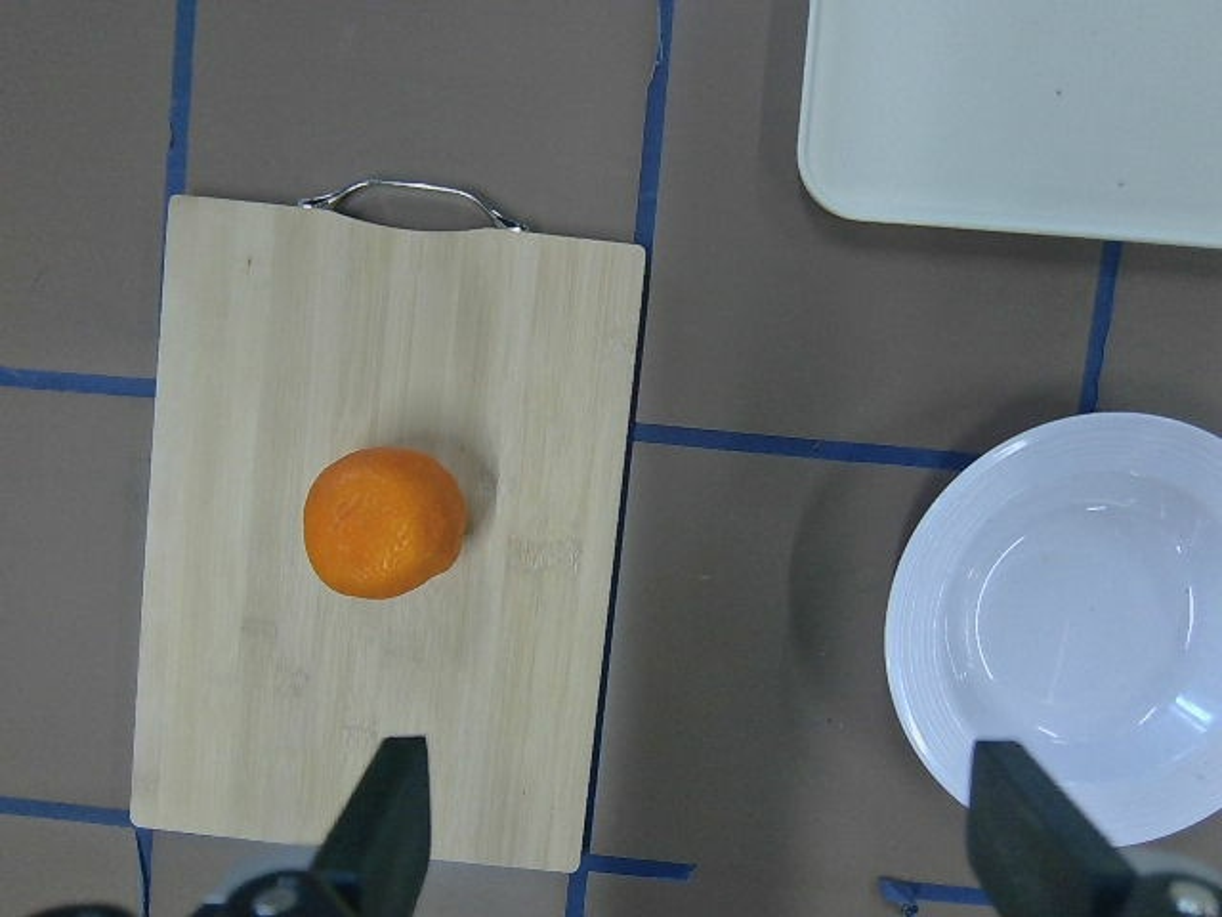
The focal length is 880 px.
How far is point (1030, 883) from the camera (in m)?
0.127
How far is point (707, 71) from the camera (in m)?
0.449
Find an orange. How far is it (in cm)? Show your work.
Location: (384, 522)
Endpoints: (304, 523), (468, 523)
Span in pixels = 468 − 304 = 164 px
True span ≈ 7.7 cm
Distance from the camera = focal length × true span / span in pixels = 880 × 7.7 / 164 = 41.3 cm
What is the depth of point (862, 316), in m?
0.461
